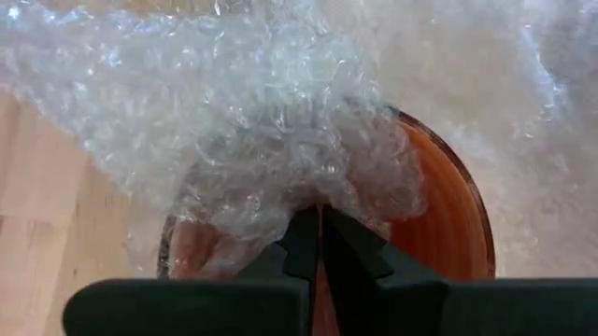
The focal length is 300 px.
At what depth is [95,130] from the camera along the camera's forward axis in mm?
142

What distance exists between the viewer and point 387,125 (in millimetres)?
111

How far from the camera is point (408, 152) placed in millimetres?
112

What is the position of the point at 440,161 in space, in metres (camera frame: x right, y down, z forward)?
(0.052, -0.003, 0.111)

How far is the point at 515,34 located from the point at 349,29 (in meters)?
0.102

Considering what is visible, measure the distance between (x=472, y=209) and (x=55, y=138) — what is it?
0.190 metres

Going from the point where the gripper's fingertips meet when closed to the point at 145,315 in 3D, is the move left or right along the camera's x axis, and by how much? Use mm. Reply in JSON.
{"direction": "left", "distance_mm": 29}

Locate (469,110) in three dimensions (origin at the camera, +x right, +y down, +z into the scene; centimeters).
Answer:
(9.9, -3.4, 17.5)

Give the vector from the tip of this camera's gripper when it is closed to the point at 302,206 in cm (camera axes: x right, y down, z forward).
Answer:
(-0.9, -0.4, 0.7)

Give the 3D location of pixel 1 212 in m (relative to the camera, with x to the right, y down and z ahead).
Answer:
(-0.144, 0.021, 0.145)

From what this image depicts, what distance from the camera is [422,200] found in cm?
11.8

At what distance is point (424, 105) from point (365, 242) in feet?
0.406

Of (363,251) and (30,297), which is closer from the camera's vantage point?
(363,251)

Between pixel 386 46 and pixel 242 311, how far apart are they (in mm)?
169

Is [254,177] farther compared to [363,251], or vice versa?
[254,177]

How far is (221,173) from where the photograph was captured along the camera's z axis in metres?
0.116

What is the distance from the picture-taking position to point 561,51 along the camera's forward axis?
183 mm

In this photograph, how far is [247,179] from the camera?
11.7 cm

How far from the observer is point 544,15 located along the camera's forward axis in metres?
0.182

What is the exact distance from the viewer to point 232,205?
0.118m

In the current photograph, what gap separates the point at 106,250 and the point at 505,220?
0.218 m

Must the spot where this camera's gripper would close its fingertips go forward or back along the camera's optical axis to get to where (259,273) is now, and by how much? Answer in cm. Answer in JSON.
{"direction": "back", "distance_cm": 4.9}

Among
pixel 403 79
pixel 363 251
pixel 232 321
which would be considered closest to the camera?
pixel 232 321

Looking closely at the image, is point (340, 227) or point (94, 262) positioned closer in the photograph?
point (340, 227)

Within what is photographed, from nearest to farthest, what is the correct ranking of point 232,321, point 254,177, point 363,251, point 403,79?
point 232,321
point 363,251
point 254,177
point 403,79

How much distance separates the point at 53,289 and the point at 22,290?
0.014m

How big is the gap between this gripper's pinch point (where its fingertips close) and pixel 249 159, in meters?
0.038
